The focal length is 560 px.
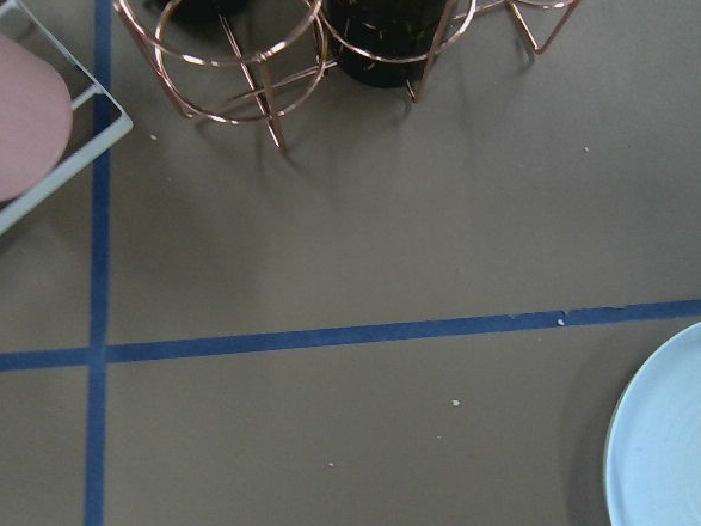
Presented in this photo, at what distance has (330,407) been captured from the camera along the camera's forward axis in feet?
0.99

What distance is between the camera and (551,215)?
0.33m

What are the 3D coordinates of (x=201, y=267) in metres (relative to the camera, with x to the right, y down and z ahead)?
(-0.083, 0.002, 0.312)

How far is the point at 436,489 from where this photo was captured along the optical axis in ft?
0.98

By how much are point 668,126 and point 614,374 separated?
161 millimetres

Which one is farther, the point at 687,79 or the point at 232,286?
the point at 687,79

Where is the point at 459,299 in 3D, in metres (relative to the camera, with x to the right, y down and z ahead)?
(0.062, 0.021, 0.317)

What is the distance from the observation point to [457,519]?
0.971ft

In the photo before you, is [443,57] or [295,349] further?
[443,57]

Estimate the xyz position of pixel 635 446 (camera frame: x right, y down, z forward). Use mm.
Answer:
(159, 102, 306)

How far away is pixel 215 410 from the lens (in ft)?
0.98

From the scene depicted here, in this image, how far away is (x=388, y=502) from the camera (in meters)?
0.30

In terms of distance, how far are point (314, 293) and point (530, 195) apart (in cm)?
14.2

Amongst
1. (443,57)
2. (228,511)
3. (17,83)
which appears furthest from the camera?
(443,57)

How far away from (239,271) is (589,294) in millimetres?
203

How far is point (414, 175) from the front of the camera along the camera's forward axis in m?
0.33

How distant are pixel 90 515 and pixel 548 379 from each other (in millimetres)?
254

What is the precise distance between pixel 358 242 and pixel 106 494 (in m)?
0.19

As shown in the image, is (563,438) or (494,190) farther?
(494,190)

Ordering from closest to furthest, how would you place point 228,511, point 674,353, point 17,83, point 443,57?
1. point 17,83
2. point 228,511
3. point 674,353
4. point 443,57

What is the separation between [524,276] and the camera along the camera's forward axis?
0.32m

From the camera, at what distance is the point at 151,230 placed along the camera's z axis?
0.32 metres

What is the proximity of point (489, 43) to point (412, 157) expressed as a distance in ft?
0.30
